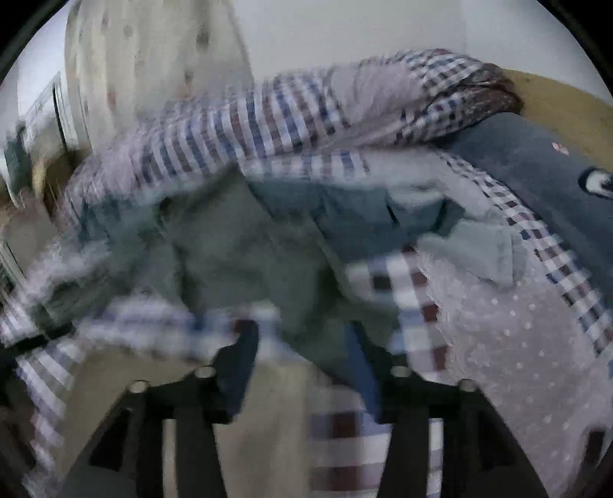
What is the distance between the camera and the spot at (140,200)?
~472 mm
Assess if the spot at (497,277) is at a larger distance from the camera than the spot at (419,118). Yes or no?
No
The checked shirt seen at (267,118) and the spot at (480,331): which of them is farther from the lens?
The checked shirt seen at (267,118)
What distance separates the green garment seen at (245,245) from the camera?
~300 mm
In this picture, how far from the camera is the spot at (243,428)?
~150 mm
